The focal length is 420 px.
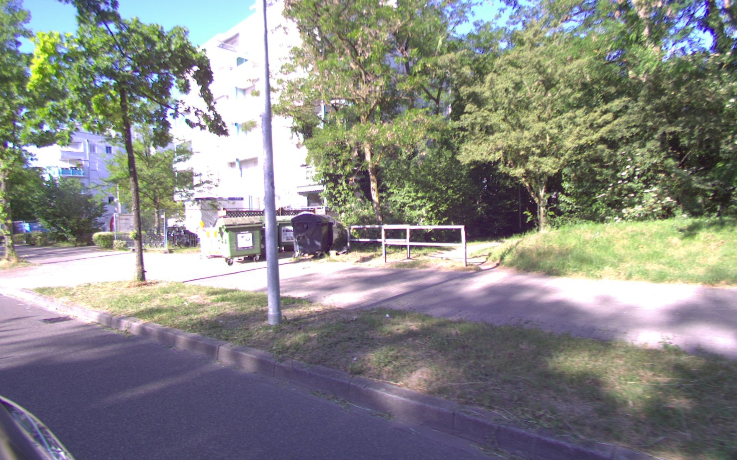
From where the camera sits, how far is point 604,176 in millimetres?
14746

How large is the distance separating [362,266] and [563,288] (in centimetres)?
534

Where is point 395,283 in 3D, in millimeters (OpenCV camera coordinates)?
(537, 1047, 8477)

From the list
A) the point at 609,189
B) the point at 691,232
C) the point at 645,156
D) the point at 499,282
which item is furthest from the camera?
the point at 609,189

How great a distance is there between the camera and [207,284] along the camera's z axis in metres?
9.81

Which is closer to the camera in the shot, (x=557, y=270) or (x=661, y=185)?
(x=557, y=270)

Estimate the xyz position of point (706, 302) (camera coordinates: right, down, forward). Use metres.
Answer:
(4.62, 0.97, 5.69)

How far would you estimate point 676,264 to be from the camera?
779 centimetres

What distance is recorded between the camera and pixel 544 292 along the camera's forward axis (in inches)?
273

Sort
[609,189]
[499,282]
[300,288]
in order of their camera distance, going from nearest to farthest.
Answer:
[499,282] < [300,288] < [609,189]

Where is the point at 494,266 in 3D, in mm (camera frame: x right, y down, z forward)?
(3060, 858, 10122)

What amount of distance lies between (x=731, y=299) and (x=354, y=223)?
38.5 ft

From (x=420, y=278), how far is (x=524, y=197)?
20294mm

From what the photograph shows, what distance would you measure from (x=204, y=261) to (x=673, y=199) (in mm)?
15160

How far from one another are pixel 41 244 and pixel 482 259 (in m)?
33.4

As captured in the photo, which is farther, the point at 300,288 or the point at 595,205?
the point at 595,205

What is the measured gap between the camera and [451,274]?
357 inches

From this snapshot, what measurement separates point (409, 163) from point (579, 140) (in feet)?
30.5

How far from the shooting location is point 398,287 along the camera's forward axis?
26.5ft

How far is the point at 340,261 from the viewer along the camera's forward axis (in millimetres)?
12330

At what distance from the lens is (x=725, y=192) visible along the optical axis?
42.4 feet

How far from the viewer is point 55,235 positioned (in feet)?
106

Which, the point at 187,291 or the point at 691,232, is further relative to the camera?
the point at 691,232
